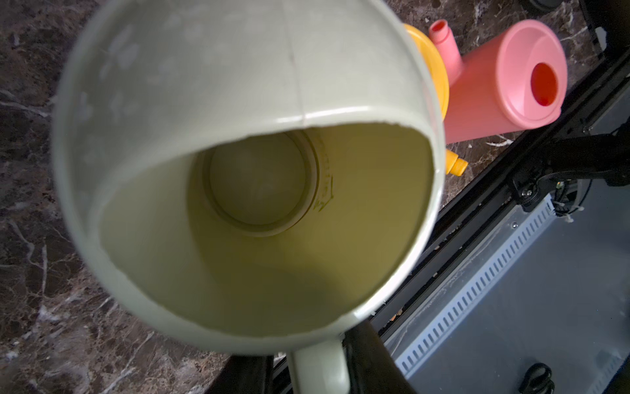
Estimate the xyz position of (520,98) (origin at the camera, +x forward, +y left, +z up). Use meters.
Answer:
(0.205, -0.197, 0.081)

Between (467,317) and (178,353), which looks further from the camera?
(467,317)

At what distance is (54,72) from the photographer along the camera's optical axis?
21.3 centimetres

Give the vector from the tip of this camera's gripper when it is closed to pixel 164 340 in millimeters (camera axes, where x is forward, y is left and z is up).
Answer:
(149, 161, -105)

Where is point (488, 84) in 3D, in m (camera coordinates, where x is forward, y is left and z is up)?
(0.208, -0.169, 0.094)

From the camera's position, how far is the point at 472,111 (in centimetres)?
23.3

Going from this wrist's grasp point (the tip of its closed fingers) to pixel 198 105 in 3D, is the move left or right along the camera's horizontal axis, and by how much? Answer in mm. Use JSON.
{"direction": "left", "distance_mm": 22}

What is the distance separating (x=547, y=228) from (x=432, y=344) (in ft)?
0.95

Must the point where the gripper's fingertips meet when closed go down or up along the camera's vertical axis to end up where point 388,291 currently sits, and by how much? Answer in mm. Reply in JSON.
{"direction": "up", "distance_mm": 19}

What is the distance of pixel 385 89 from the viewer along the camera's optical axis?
5.1cm

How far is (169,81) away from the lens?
0.149ft

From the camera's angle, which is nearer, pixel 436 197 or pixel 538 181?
pixel 436 197

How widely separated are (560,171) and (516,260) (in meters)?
0.15

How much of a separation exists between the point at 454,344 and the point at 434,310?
69 millimetres

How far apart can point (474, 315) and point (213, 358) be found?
39.2 cm

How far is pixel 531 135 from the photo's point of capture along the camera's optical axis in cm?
38.0

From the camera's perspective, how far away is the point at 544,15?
1.242 ft

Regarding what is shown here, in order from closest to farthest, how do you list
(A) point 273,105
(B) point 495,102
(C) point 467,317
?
(A) point 273,105 < (B) point 495,102 < (C) point 467,317

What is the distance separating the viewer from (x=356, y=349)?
0.07 m

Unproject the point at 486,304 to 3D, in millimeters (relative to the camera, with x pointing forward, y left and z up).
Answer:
(362, -292, -176)

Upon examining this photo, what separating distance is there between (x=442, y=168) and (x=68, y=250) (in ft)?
1.07

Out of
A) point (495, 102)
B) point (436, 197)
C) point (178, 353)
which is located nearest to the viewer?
point (436, 197)

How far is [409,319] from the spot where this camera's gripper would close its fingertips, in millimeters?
302

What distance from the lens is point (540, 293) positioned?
0.39 m

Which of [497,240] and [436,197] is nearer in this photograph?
[436,197]

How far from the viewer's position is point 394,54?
5.7cm

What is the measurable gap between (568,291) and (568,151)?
0.820ft
